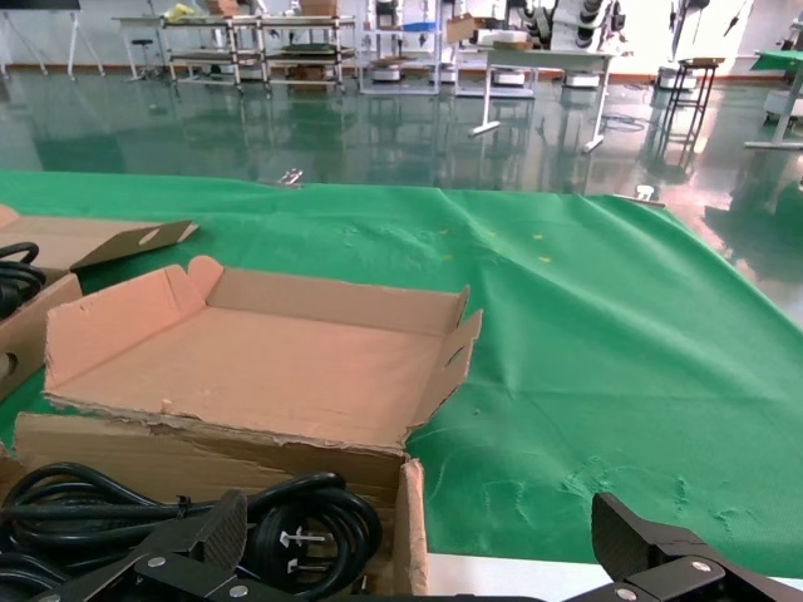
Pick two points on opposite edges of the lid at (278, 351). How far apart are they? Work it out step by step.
Real size ≈ 26.8 cm
Endpoints: (49, 322), (465, 375)
Size in pixels = √((465 − 49)² + (375 − 322)²) = 419 px
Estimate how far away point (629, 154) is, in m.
3.15
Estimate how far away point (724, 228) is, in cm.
230.6
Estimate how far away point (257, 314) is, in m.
0.44
